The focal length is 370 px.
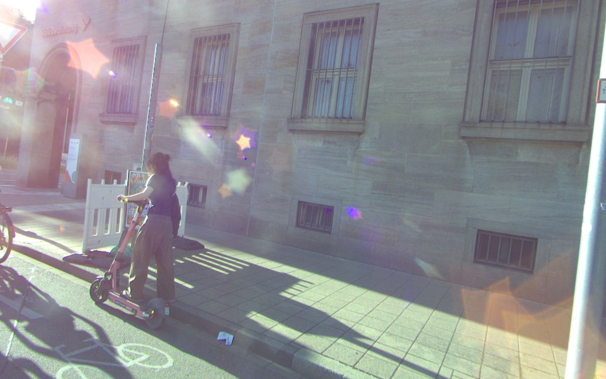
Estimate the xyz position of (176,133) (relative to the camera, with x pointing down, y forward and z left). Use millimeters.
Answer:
(-1413, 9574, 3323)

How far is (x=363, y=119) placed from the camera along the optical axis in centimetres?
718

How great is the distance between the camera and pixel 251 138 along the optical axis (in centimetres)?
840

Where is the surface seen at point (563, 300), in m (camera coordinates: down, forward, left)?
(1.54, 5.66, -3.76)

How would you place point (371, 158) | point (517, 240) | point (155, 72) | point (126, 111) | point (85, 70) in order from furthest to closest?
point (85, 70)
point (126, 111)
point (371, 158)
point (517, 240)
point (155, 72)

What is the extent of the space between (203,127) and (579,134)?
7337 mm

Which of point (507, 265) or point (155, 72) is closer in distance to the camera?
point (155, 72)

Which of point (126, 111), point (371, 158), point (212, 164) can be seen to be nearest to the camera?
point (371, 158)

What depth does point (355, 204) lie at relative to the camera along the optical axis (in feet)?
23.7

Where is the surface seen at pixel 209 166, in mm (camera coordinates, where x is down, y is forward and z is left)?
(-536, 8969, 2282)

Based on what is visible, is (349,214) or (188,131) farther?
(188,131)

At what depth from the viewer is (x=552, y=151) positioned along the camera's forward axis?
19.1 ft

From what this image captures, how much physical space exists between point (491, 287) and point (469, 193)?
4.81 feet

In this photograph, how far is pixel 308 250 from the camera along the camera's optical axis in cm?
758

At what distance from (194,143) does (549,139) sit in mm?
7294

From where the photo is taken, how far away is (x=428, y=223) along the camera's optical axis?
658 cm

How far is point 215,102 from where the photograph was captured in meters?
9.09

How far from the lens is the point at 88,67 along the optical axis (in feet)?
38.1

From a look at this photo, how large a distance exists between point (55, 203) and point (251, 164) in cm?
605

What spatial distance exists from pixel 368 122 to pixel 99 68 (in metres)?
9.01

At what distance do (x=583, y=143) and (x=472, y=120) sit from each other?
1.50 meters

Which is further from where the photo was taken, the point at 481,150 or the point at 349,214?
the point at 349,214

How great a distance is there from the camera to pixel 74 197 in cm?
1091
